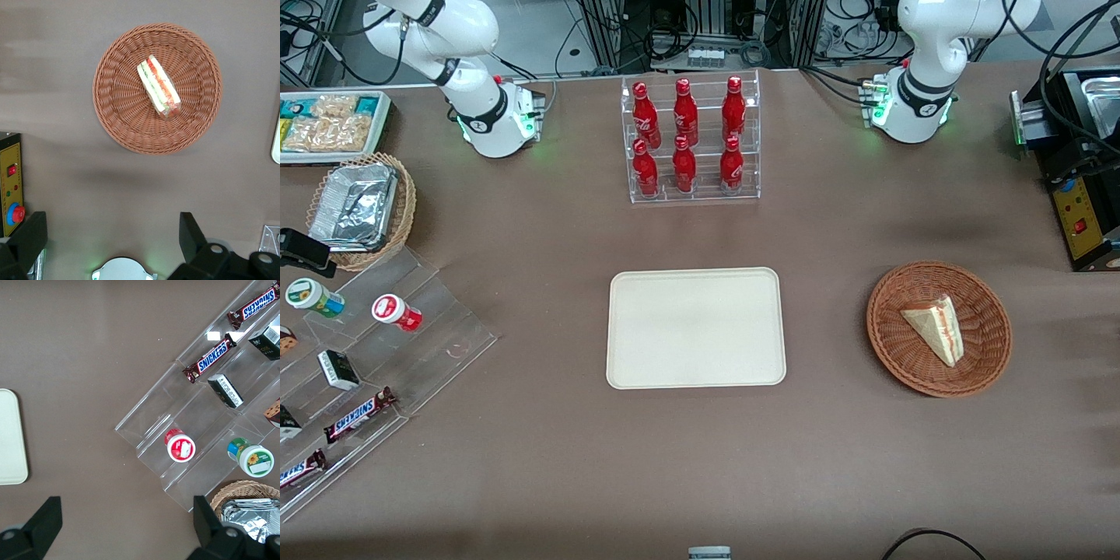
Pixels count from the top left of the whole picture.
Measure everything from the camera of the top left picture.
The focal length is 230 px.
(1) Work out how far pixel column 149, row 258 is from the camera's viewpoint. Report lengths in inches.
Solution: 27 in
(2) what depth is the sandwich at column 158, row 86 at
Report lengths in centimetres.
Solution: 47 cm
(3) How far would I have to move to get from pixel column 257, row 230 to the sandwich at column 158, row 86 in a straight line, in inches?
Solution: 20 in
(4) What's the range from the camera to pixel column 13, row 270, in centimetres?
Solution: 8 cm
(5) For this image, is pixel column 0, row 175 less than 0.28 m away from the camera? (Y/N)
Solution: N
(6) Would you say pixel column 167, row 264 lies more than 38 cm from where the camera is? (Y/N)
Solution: Y
